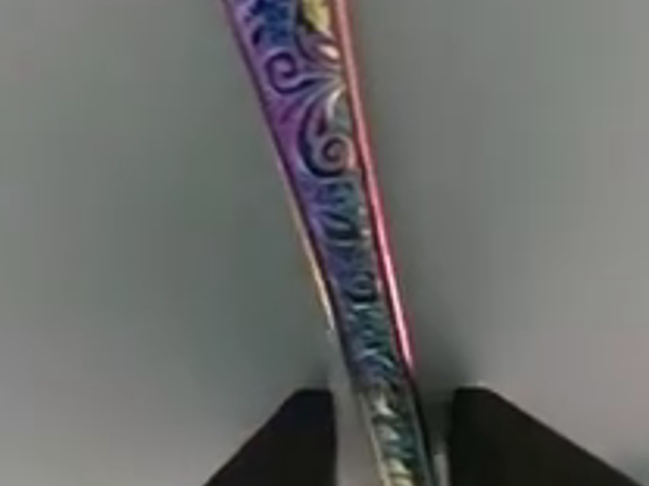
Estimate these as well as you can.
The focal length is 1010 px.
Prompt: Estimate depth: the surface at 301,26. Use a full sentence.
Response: From the viewpoint of this photo, the surface at 301,26 is 88 millimetres away.

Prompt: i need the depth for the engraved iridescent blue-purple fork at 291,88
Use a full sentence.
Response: Along the camera's viewing axis, the engraved iridescent blue-purple fork at 291,88 is 91 millimetres out.

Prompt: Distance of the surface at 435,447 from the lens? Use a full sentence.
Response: Measured from the camera, the surface at 435,447 is 108 millimetres away.

